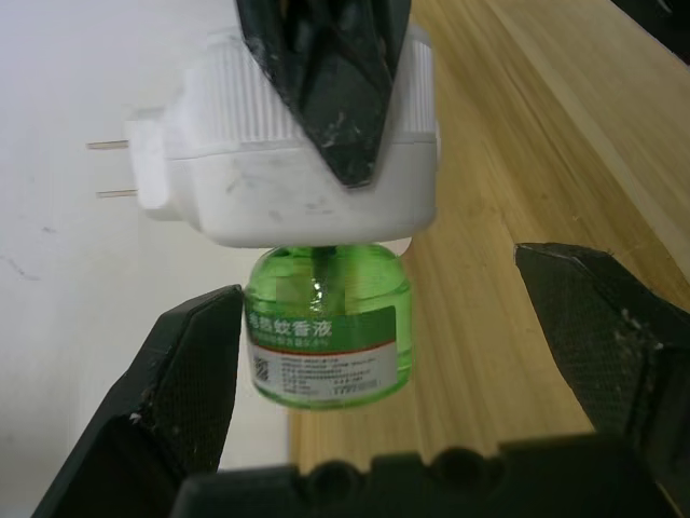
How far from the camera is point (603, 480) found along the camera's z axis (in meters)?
0.05

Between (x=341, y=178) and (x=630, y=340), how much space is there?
0.05 metres

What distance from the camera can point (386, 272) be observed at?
9.5 cm

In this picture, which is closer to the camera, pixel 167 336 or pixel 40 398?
pixel 167 336

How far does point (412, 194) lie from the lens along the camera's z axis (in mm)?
80

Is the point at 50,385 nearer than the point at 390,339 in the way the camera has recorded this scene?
No

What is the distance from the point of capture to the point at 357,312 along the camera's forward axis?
90 millimetres

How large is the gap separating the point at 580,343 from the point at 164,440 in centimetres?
7.3

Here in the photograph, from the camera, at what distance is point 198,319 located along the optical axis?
0.267ft

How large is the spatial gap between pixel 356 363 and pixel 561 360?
4.3 centimetres

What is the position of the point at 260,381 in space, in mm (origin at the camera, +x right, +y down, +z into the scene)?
(-20, 29, 101)

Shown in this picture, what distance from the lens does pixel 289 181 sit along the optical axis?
7.3cm

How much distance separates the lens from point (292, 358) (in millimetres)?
94

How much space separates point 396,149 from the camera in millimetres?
73

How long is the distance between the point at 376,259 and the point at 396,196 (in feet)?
0.07

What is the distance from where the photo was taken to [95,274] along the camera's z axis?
318mm

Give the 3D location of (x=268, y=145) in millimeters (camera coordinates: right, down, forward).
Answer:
(-13, -19, 71)

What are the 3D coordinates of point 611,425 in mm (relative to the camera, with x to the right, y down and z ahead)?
(44, 27, 69)

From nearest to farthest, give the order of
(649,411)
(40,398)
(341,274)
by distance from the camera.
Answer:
(649,411) < (341,274) < (40,398)

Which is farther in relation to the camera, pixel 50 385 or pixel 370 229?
pixel 50 385

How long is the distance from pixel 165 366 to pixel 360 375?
0.140ft

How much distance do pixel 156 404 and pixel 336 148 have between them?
0.05 meters

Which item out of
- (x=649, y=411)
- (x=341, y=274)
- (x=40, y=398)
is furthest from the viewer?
(x=40, y=398)
